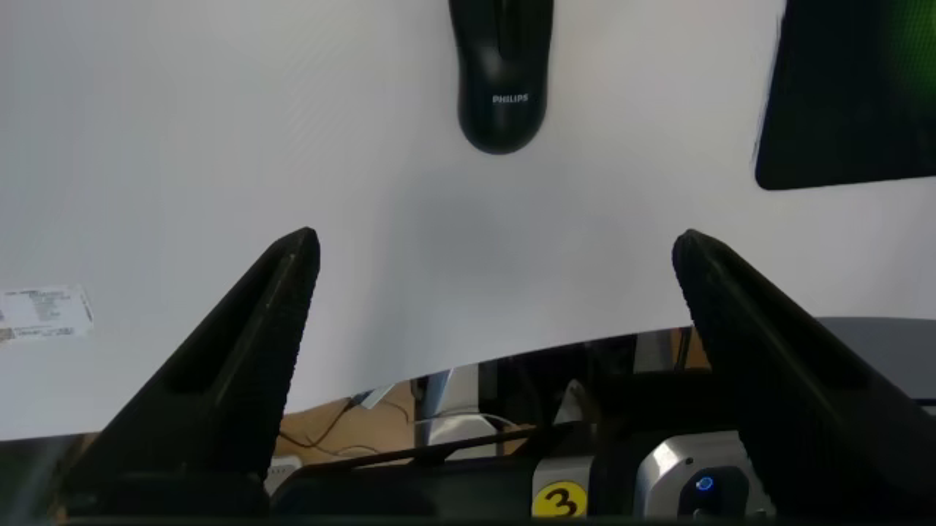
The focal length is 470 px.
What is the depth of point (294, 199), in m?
0.313
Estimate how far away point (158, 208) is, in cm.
30.6
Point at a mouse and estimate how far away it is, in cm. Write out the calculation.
Position in the image: (502, 73)
Opposite edges: (459, 77), (547, 77)
Span in pixels = 547 - 459 = 88 px
True span: about 5.1 cm
Distance from the camera = focal length * true span / span in pixels = 470 * 5.1 / 88 = 27.2 cm
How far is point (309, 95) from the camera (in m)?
0.291
